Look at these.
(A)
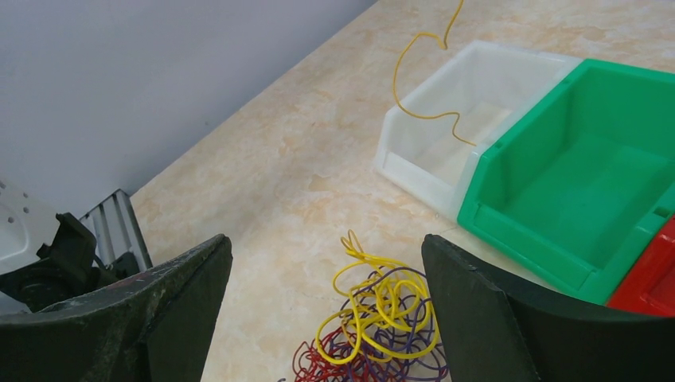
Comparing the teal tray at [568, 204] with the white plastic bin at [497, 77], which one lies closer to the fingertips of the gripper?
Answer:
teal tray
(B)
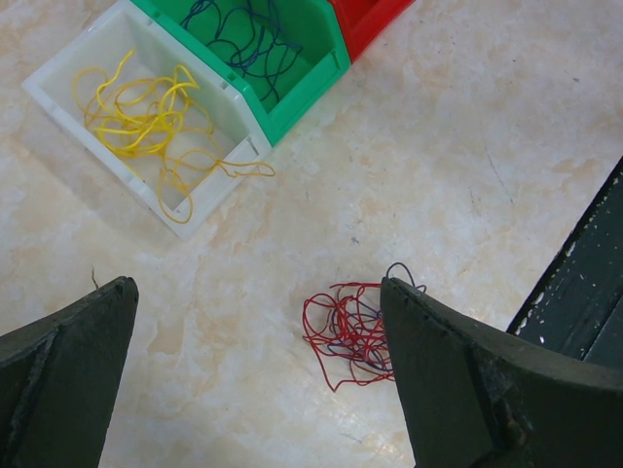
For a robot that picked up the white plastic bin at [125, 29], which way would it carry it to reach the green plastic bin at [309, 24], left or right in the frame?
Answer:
right
